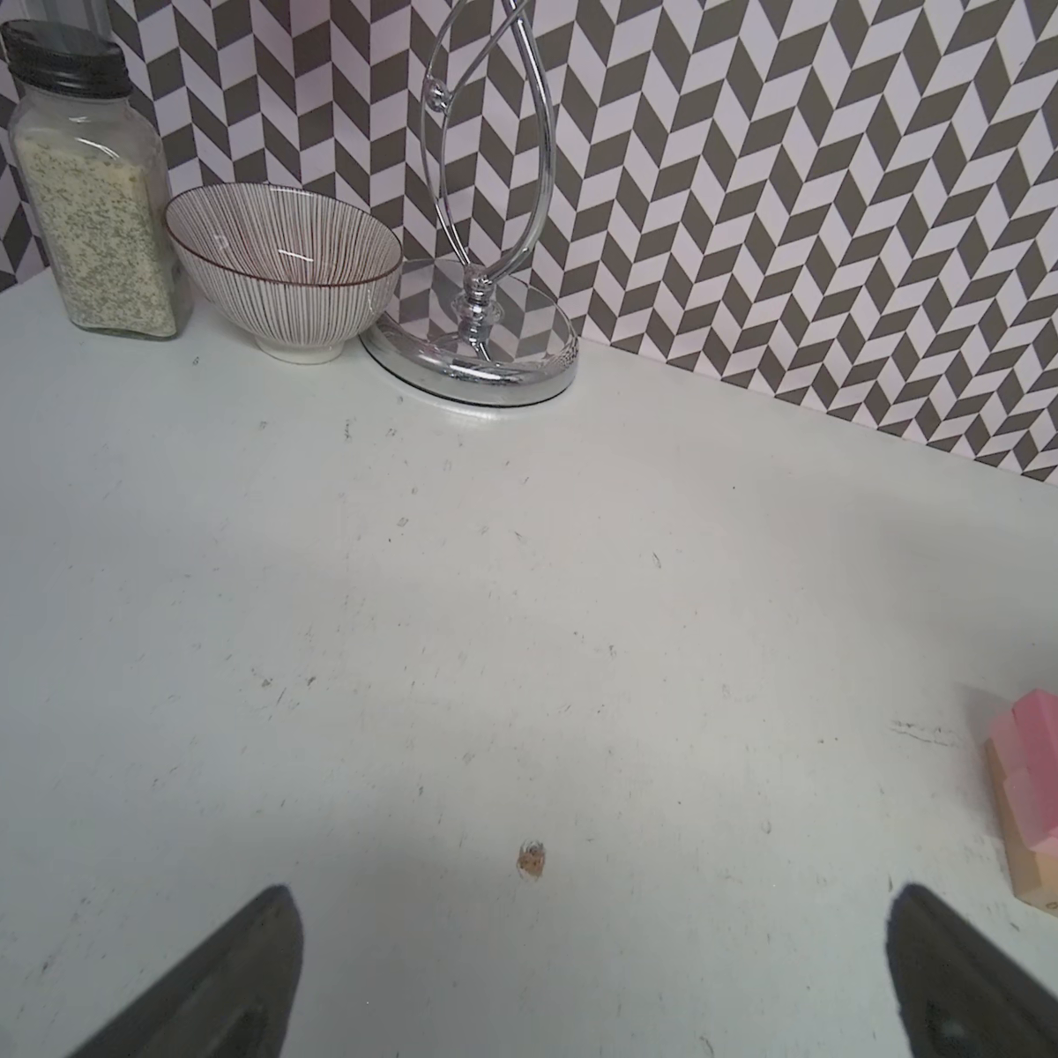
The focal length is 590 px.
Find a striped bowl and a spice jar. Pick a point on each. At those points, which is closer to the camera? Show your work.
Striped bowl: at (290, 258), depth ≈ 36.8 cm
Spice jar: at (90, 152), depth ≈ 26.6 cm
Depths: 26.6 < 36.8
Closer to the camera: spice jar
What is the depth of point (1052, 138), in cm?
38.7
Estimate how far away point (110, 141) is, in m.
0.27
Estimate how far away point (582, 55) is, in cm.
37.8
